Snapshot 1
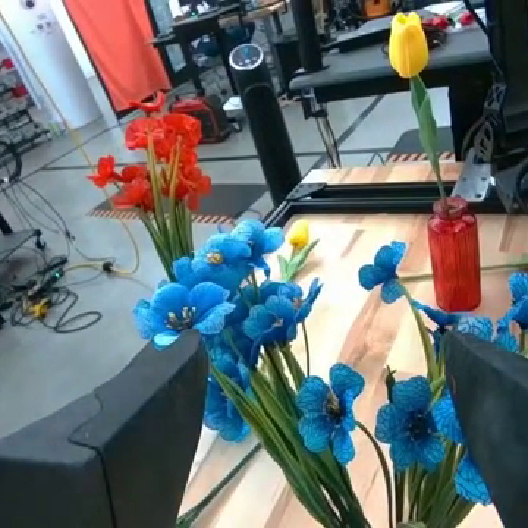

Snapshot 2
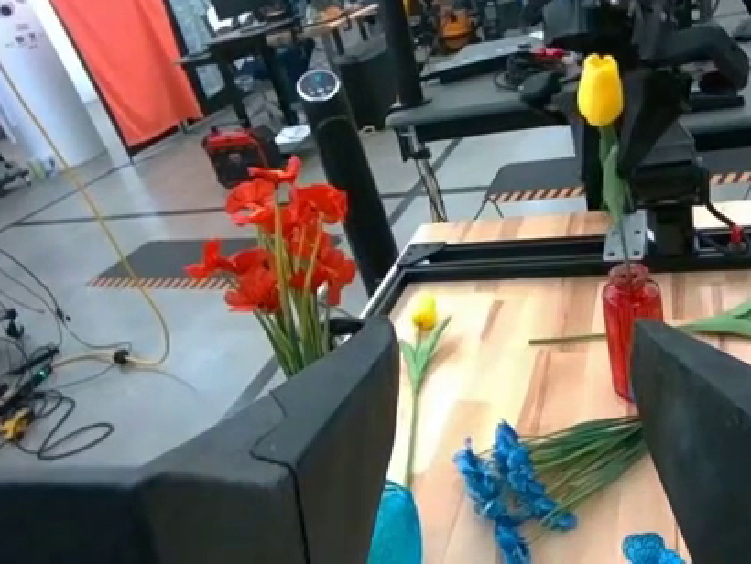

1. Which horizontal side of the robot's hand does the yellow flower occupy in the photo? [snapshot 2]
right
